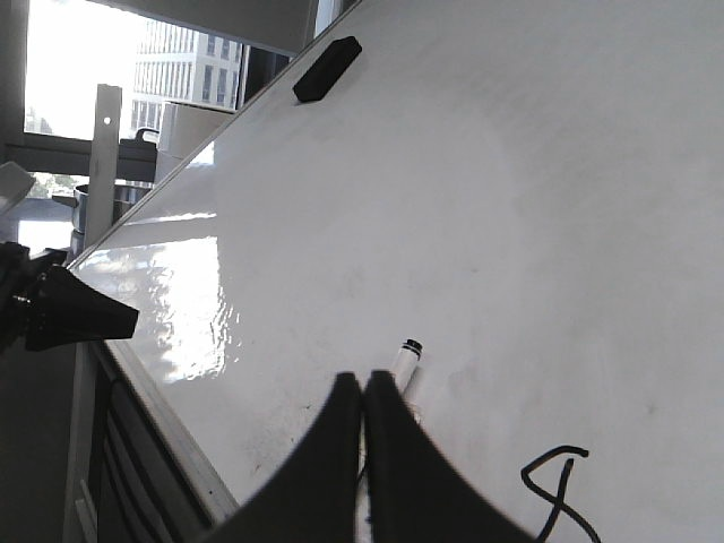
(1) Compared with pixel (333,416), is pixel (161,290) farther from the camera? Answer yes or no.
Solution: yes
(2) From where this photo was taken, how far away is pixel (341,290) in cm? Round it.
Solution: 50
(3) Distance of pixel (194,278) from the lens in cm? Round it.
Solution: 65
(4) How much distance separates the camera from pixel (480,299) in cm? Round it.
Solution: 41
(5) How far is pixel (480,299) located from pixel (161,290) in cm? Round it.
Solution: 43
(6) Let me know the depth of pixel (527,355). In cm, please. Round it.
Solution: 36
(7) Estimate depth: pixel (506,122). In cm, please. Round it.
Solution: 53
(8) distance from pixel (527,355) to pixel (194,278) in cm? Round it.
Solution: 43
